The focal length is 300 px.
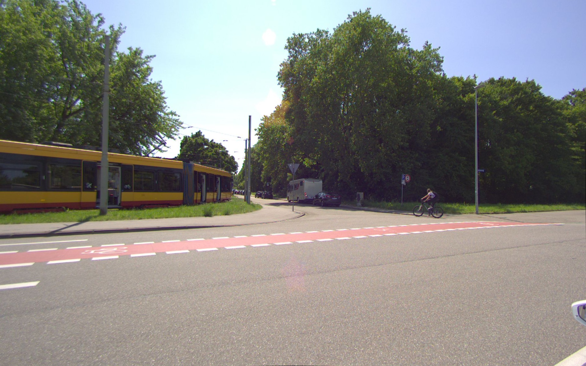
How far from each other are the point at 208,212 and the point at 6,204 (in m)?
8.37

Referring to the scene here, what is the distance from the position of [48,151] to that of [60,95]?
1678cm

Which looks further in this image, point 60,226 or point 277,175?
point 277,175

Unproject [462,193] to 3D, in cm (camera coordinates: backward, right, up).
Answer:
(-3348, 1865, -93)

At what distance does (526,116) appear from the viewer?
36818mm

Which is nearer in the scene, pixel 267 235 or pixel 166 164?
pixel 267 235

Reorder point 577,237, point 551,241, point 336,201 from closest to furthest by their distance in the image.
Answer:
point 551,241 < point 577,237 < point 336,201

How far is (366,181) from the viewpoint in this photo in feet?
118

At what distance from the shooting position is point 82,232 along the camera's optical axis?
999 centimetres

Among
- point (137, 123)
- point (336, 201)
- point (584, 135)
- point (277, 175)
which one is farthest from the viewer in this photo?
point (277, 175)

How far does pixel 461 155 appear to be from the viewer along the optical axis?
106ft

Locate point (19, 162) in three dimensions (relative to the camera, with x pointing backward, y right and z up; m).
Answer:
(-15.05, -13.82, 1.09)

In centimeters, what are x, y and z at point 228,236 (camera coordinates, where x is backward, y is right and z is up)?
(-917, -203, -151)

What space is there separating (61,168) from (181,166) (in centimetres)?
683

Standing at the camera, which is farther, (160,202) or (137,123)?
(137,123)

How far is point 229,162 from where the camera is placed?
75.4 m

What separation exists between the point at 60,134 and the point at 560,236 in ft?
134

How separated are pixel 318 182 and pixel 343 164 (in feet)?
11.4

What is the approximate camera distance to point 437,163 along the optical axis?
33052mm

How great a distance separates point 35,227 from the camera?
9.85 m

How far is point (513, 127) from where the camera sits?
35997 mm

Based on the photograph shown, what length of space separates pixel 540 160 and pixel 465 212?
103 feet

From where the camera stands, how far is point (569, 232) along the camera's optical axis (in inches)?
445
